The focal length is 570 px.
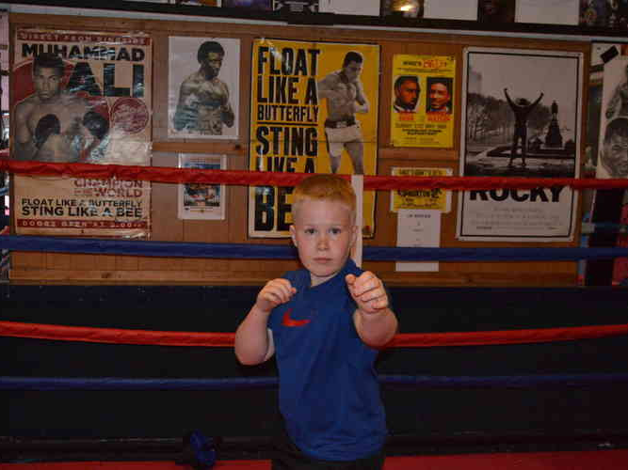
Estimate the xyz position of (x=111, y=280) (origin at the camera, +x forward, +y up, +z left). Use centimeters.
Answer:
(283, -23, 102)

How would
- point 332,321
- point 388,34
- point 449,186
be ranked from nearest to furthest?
point 332,321 → point 449,186 → point 388,34

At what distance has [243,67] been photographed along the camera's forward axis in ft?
9.42

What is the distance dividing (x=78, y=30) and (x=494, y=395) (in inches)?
111

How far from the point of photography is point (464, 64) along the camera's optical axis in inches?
119

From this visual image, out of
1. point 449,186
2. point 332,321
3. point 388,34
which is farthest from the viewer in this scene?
point 388,34

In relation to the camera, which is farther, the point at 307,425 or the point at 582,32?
the point at 582,32

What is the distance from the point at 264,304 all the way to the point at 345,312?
0.63ft

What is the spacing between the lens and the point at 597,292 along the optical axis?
295cm

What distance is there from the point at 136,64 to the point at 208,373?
158cm

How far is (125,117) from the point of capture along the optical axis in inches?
111

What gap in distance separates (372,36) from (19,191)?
6.35 feet

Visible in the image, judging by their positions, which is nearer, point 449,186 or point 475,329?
point 449,186

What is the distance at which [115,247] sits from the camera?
226 cm

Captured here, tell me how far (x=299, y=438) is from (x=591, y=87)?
2707 mm

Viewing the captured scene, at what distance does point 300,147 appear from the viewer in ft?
9.59

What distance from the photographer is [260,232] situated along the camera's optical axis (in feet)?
9.71

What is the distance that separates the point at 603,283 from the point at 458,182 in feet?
4.71

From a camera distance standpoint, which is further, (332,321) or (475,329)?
(475,329)

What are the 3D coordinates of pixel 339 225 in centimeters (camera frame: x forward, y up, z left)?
(130, 2, -6)

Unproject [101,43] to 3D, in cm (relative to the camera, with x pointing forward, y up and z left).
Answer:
(275, 94, 104)

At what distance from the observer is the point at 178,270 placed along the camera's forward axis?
115 inches

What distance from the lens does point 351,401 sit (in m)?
1.31
